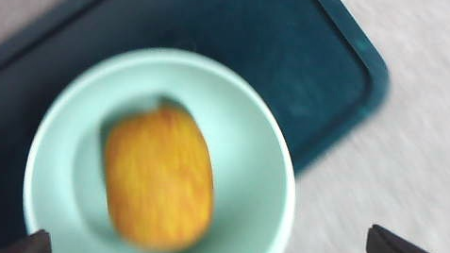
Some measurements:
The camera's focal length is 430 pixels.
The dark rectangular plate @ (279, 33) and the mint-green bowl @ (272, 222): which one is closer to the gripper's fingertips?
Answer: mint-green bowl
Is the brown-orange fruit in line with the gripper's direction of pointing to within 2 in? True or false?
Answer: True
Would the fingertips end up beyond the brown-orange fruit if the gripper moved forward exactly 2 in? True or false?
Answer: False
